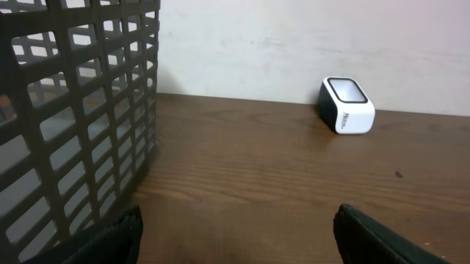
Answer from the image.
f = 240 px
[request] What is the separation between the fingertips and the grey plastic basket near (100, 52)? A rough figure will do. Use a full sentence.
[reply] The grey plastic basket is located 16 centimeters from the end effector's fingertips.
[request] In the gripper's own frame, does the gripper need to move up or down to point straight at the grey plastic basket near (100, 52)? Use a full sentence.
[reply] In the tool frame, the vertical direction toward the grey plastic basket near (100, 52) is up.
